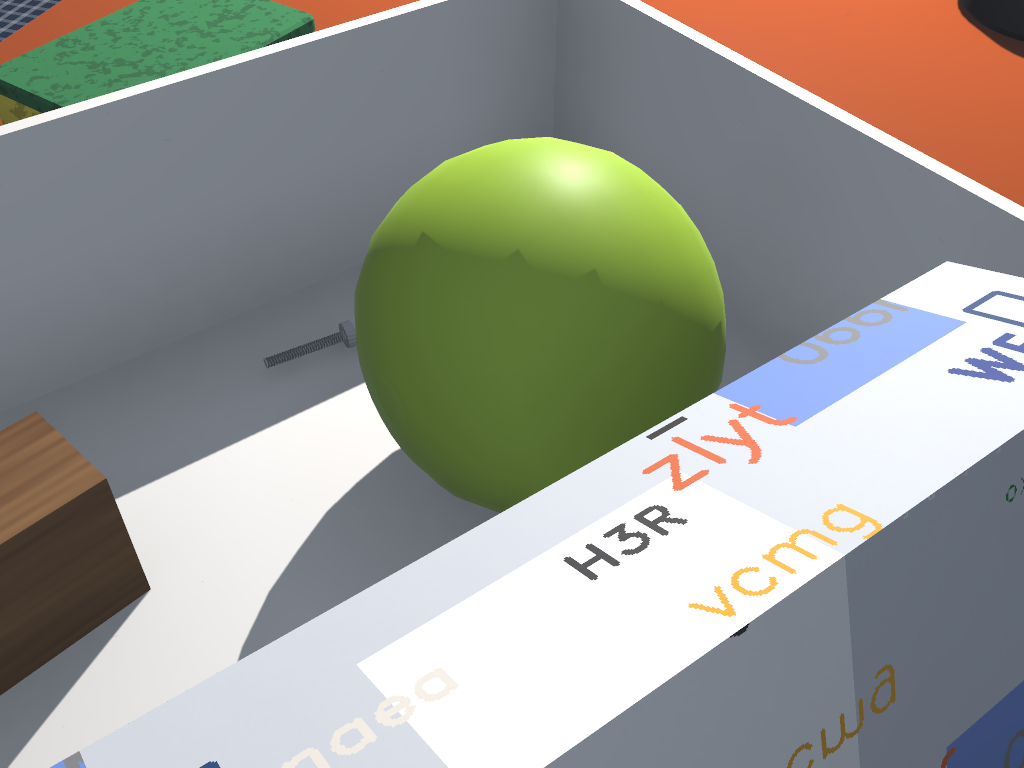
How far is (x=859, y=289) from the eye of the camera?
0.826ft

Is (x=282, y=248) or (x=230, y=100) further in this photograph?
(x=282, y=248)

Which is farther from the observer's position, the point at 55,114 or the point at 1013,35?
the point at 1013,35

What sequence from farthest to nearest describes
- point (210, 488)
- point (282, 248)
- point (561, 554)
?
point (282, 248)
point (210, 488)
point (561, 554)

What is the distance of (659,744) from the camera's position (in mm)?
115

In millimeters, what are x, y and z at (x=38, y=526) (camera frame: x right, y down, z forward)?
(-89, 27, 198)

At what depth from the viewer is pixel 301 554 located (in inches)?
9.37

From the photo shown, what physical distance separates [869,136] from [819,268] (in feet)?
0.128

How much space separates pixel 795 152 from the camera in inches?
9.86

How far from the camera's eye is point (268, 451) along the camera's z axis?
0.854 feet

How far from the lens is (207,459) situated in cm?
25.8

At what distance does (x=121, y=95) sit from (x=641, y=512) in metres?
0.169

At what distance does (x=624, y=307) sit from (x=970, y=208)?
8.0cm

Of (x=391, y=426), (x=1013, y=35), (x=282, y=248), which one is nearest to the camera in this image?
(x=391, y=426)

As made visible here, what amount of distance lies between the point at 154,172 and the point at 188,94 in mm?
21

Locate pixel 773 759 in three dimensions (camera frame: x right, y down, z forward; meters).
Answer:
(0.032, 0.045, 0.128)

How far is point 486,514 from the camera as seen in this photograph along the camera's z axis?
0.246m

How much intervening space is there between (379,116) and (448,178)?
8.8 cm

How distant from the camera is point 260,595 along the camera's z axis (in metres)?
0.230

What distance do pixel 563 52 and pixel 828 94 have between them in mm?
134

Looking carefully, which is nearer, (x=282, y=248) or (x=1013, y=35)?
(x=282, y=248)

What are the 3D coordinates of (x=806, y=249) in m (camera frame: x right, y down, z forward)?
(0.073, -0.033, 0.261)

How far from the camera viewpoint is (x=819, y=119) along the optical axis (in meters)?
0.240
